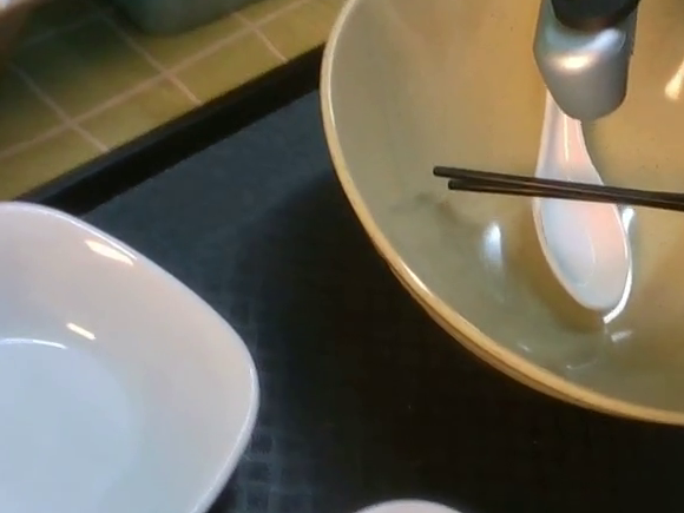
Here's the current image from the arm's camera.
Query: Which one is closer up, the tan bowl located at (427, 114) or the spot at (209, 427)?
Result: the spot at (209, 427)
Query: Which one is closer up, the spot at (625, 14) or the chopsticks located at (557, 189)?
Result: the spot at (625, 14)
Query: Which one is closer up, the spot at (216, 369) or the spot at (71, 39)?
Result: the spot at (216, 369)
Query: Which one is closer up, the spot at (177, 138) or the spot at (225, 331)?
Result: the spot at (225, 331)
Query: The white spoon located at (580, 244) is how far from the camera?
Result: about 43.2cm
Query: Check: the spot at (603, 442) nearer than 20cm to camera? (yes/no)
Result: no
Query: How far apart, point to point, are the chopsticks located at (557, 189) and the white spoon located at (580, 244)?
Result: about 3.2cm
